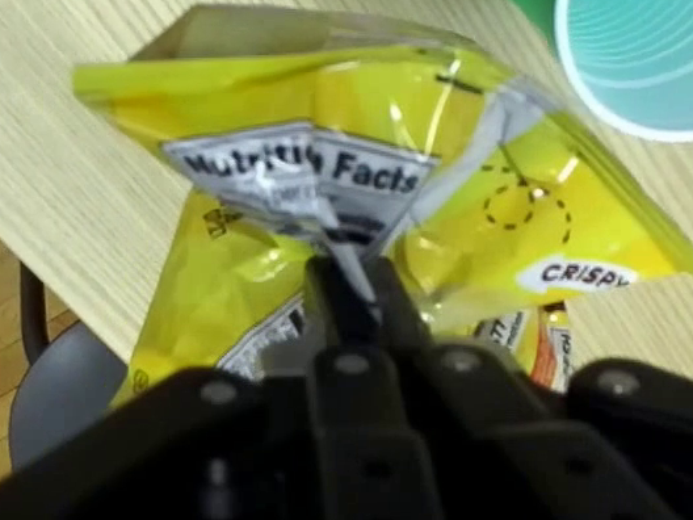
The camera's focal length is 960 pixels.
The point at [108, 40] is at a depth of 364mm.
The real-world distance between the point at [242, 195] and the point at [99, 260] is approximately 258mm.
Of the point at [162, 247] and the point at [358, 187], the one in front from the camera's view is the point at [358, 187].
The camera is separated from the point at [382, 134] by 162mm.
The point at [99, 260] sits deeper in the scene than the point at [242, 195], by 242mm.
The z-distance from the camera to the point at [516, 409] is 120mm.
